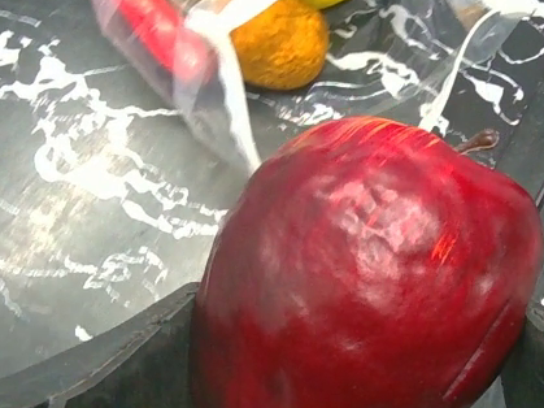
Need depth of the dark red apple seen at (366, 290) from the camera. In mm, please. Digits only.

100

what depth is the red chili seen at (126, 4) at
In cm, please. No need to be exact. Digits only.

31

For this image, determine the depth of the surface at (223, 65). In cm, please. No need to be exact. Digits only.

23

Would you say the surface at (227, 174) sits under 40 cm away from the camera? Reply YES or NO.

YES.

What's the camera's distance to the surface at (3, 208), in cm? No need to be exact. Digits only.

31

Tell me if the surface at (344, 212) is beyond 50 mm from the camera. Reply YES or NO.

YES.

